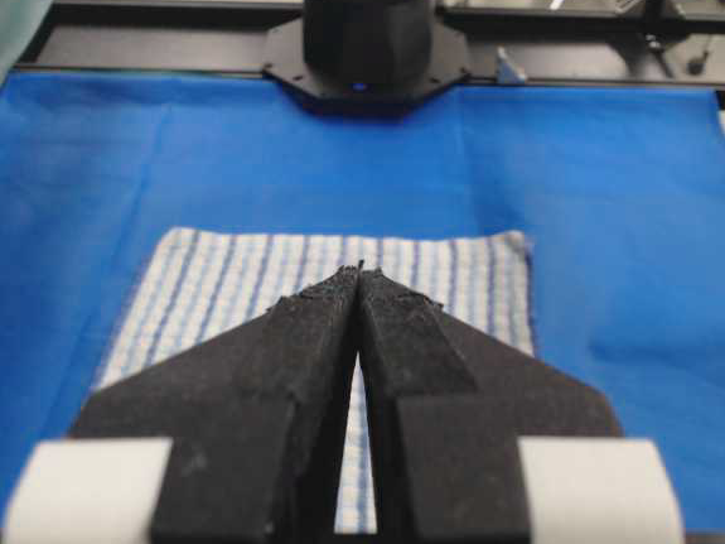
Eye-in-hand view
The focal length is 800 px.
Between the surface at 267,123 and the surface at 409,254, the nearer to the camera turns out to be the surface at 409,254.
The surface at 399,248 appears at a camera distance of 0.550 m.
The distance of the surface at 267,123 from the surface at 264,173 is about 0.053 m.
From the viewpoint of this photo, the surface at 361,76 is 0.663 m away.
